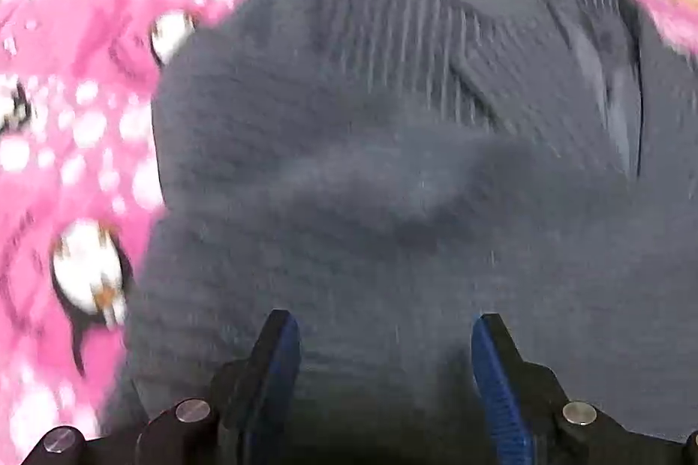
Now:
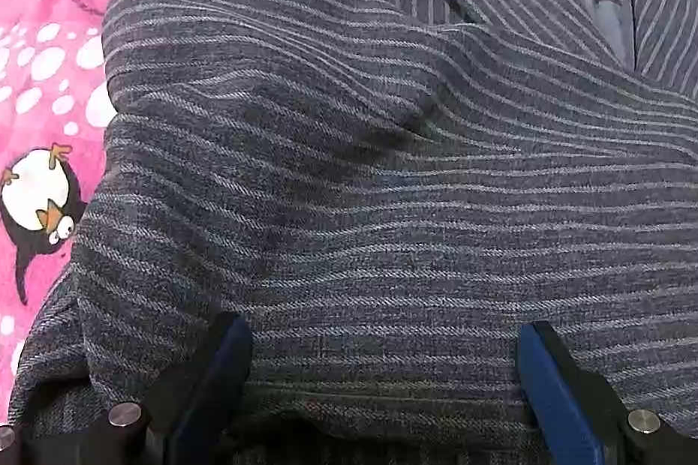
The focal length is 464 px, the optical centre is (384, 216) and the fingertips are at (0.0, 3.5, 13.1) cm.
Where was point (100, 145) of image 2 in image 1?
[148, 227]
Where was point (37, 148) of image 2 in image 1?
[86, 222]
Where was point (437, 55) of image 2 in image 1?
[467, 168]
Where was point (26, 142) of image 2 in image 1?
[73, 213]
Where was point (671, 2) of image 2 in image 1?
[677, 100]
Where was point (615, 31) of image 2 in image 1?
[623, 130]
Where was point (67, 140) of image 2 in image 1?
[116, 219]
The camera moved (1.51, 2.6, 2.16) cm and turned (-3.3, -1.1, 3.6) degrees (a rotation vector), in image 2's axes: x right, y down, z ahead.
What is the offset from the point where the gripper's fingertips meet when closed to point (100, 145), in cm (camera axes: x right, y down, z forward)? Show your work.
Same point in image 1: (148, 227)
Lens distortion: too large to triangulate
Depth by eye ~ 14.4 cm
Right of the camera ~ -10.3 cm
Down from the camera ~ -2.6 cm
Offset = (right, down, depth) - fingertips = (-10.3, -2.6, 14.4) - (0.0, 3.5, 13.1) = (-10.3, -6.1, 1.3) cm
Is that point where the fingertips would close? no
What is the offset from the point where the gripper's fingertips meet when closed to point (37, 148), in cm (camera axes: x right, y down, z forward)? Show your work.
Same point in image 1: (86, 222)
Lens distortion: too large to triangulate
Depth by eye ~ 13.6 cm
Right of the camera ~ -12.9 cm
Down from the camera ~ -2.6 cm
Offset = (right, down, depth) - fingertips = (-12.9, -2.6, 13.6) - (0.0, 3.5, 13.1) = (-12.9, -6.1, 0.5) cm
Is that point where the fingertips would close? no
